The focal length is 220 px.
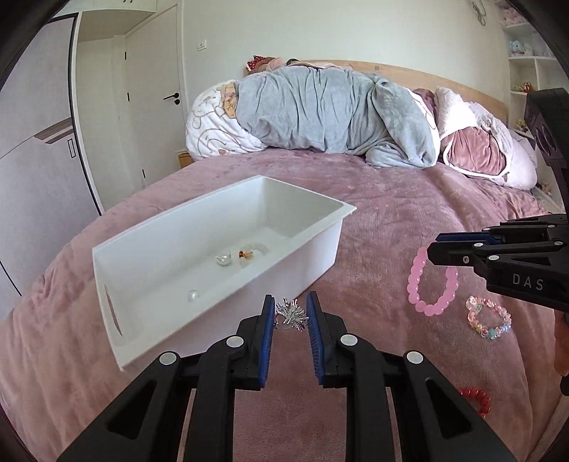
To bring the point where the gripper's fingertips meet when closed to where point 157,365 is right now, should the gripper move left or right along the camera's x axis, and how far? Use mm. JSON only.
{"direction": "left", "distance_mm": 45}

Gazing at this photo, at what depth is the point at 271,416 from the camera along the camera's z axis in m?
0.145

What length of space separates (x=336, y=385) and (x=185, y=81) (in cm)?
209.5

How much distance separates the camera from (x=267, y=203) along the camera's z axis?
0.376 m

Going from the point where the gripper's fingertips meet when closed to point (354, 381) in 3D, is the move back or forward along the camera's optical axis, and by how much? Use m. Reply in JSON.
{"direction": "back", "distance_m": 0.075}

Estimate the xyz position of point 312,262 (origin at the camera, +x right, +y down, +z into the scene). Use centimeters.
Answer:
(2.9, 2.0, 25.0)

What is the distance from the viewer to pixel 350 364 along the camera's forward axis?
0.067 meters

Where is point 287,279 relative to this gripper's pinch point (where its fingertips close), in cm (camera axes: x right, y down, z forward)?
(0.1, -0.1, 8.9)

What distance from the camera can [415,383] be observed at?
0.049m

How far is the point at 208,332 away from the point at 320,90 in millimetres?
932

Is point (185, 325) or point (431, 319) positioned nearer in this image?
point (185, 325)

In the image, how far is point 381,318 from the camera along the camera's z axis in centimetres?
22.3

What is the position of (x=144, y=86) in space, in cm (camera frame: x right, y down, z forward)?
(-139.3, -155.9, 137.0)

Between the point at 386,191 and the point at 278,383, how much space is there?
19.43 inches

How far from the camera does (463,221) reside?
356mm

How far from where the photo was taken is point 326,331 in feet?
0.275

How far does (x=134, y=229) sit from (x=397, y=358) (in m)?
0.287

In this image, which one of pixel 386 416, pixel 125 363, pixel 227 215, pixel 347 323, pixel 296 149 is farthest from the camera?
pixel 296 149

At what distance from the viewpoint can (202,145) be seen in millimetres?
824

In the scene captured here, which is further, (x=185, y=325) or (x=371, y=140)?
(x=371, y=140)

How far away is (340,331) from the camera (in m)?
0.084

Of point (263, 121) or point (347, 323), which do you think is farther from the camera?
point (263, 121)

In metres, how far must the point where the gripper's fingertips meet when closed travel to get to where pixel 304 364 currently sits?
0.100

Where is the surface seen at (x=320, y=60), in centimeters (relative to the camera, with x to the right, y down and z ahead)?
(21.8, -118.7, 101.2)

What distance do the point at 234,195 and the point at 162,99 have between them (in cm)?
200.3

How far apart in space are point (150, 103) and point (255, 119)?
165.1 cm

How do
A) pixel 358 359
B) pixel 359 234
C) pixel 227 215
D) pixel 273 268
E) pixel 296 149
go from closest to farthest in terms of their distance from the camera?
pixel 358 359 < pixel 273 268 < pixel 227 215 < pixel 359 234 < pixel 296 149
